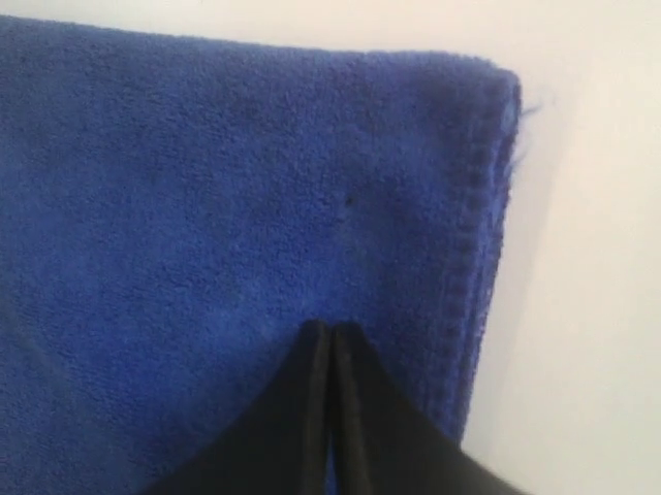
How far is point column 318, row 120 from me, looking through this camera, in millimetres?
Maybe 126mm.
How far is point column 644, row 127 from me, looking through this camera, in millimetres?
Maybe 128mm.
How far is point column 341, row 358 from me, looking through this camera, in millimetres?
Maybe 96mm.
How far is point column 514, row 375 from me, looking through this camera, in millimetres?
Maybe 129mm.
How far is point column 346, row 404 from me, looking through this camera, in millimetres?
Maybe 82mm.
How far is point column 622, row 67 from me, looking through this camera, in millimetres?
Maybe 131mm.
